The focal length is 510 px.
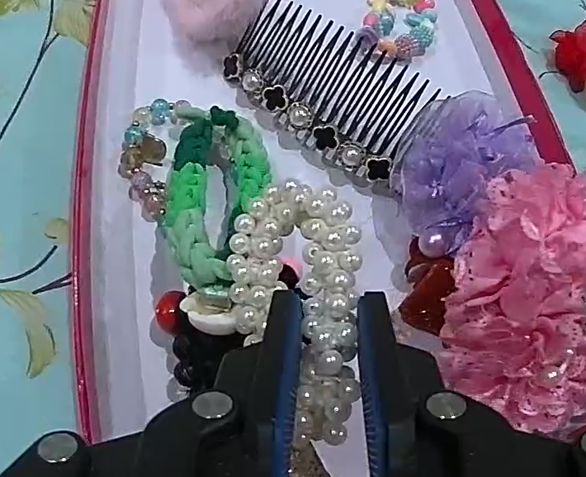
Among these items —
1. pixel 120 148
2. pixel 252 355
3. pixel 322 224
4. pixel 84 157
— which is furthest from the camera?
pixel 120 148

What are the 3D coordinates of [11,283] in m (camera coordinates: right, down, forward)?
(-0.098, 0.018, 0.159)

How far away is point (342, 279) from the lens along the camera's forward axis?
4.90 inches

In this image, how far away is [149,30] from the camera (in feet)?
0.699

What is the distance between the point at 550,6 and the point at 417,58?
0.134 m

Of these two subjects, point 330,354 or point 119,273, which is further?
point 119,273

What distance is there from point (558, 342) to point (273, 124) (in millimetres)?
140

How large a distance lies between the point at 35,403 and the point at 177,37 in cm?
16.4

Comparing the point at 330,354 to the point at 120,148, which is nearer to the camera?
the point at 330,354

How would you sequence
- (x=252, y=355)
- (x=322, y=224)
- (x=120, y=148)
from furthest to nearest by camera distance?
(x=120, y=148), (x=322, y=224), (x=252, y=355)

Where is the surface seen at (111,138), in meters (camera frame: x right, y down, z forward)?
(-0.071, -0.037, 0.187)

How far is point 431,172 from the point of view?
184 millimetres

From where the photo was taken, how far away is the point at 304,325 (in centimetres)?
12.0

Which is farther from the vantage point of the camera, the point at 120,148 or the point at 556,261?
the point at 120,148

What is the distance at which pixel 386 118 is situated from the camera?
19.7cm

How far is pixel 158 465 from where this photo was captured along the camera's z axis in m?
0.069

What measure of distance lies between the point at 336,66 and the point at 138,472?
175 mm

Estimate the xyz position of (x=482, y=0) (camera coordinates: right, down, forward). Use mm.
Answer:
(111, -138, 260)

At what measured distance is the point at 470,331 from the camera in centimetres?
15.4

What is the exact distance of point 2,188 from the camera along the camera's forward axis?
0.170m

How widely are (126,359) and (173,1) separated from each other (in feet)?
0.541

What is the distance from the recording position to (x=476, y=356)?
15.6cm

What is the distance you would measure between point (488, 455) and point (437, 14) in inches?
10.61
